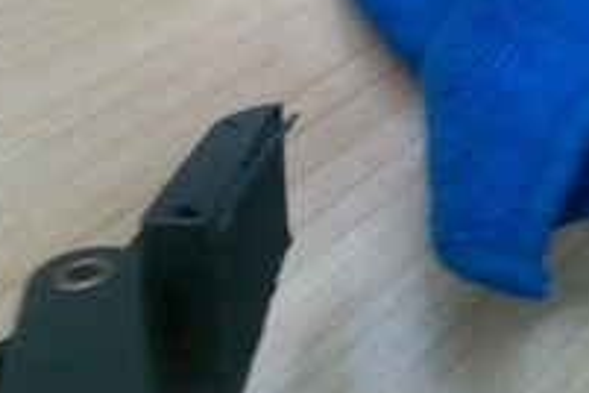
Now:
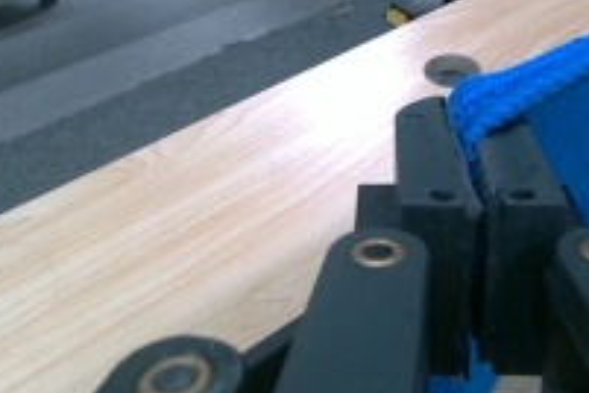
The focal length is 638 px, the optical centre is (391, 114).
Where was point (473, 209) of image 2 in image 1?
on the gripper
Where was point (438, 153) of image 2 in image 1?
on the gripper
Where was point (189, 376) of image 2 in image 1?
on the gripper
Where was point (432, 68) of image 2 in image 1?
out of view
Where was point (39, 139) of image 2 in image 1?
out of view
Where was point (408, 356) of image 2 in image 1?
on the gripper
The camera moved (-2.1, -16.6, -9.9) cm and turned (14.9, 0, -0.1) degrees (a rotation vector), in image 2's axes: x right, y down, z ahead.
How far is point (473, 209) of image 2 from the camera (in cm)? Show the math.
Match in image 1: it moves with the camera, so can't triangulate
Depth by eye ≈ 7.9 cm
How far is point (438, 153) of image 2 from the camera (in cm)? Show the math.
Match in image 1: it moves with the camera, so can't triangulate
Depth by eye ≈ 9.3 cm
